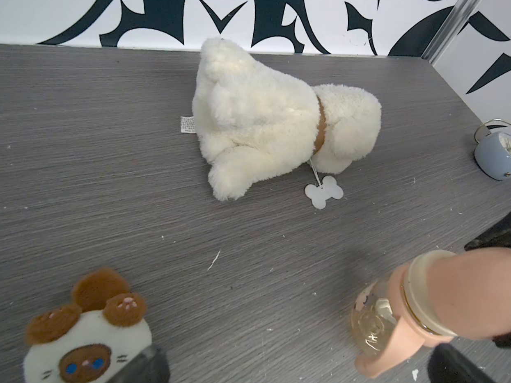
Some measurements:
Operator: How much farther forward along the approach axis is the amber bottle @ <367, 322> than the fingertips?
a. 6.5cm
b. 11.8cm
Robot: b. 11.8cm
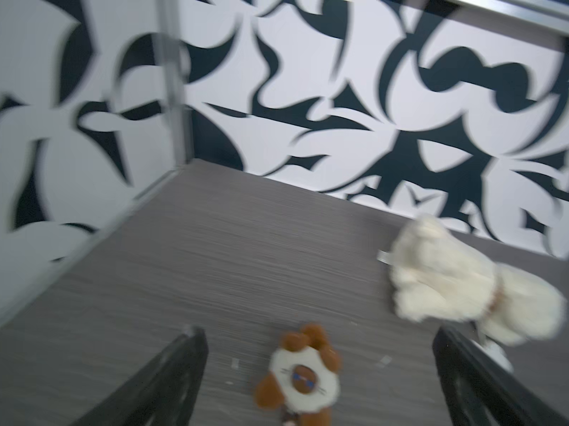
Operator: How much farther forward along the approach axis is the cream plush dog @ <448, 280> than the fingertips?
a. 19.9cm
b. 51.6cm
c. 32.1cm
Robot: a. 19.9cm
